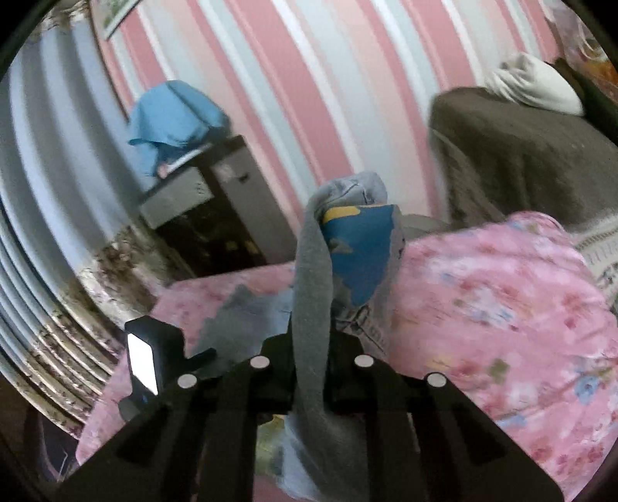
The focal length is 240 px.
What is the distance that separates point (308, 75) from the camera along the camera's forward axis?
0.614m

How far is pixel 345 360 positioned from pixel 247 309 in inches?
12.35

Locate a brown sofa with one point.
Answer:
[522, 162]

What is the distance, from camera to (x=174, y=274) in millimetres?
901

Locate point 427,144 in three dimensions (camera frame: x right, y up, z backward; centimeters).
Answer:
(40.0, 37.0, -67.3)

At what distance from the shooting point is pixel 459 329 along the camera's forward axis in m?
0.234

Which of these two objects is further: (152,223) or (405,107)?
(152,223)

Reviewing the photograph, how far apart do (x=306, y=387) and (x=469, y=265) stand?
0.324 metres

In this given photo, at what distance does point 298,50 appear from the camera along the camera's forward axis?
0.557 meters

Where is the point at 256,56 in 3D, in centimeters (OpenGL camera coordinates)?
(-18.1, 67.0, -58.5)

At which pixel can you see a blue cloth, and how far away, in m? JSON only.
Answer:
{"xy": [174, 116], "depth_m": 0.548}

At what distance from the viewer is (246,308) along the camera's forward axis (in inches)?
14.58

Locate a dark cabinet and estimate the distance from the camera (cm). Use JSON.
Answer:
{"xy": [209, 216], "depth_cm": 65.5}

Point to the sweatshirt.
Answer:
(313,294)

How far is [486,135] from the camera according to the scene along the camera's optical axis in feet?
1.017

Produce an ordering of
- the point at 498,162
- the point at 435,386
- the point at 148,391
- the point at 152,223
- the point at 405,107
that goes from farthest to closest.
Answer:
the point at 152,223 → the point at 405,107 → the point at 498,162 → the point at 148,391 → the point at 435,386

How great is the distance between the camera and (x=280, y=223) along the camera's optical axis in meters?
0.948

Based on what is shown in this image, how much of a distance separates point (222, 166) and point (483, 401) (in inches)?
30.71

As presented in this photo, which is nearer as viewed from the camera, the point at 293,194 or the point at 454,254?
the point at 454,254

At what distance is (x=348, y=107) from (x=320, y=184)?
31.1 centimetres

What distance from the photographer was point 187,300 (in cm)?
56.3

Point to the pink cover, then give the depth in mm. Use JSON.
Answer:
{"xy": [502, 309], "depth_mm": 216}
